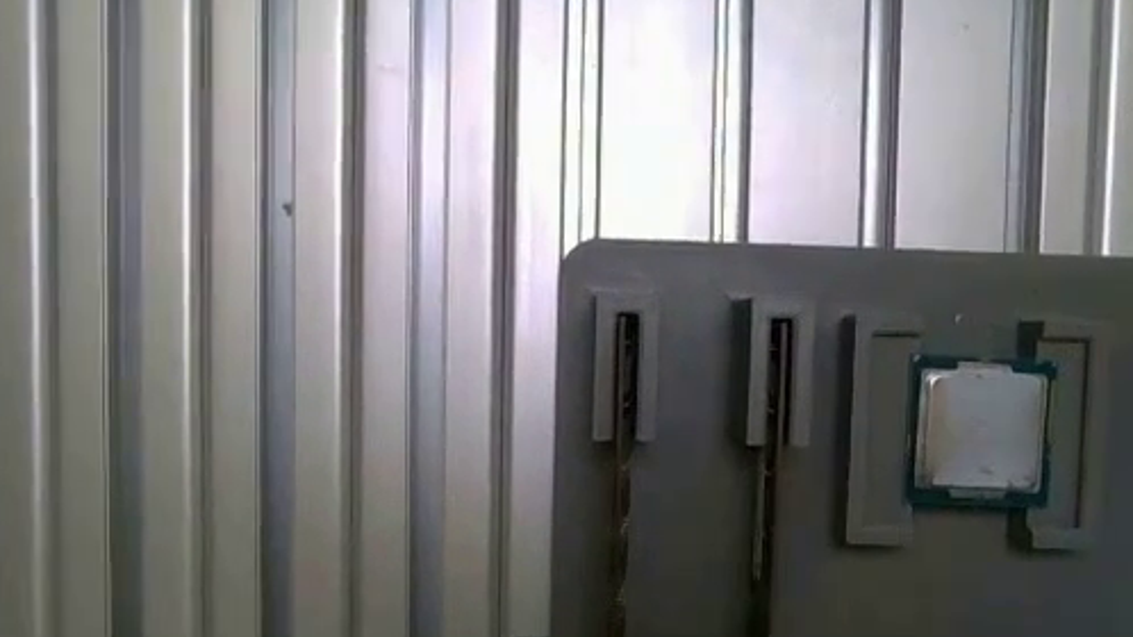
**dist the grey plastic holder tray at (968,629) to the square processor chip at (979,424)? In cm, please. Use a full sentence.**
As the crow flies, the grey plastic holder tray at (968,629) to the square processor chip at (979,424) is 5.6 cm.

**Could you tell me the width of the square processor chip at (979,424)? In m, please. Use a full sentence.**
The physical width of the square processor chip at (979,424) comes out to 0.033 m.

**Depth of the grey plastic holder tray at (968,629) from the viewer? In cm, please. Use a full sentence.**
Relative to the camera, the grey plastic holder tray at (968,629) sits at a depth of 23.5 cm.

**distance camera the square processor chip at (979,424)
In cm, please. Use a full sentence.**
The z-distance from the camera to the square processor chip at (979,424) is 22.1 cm.

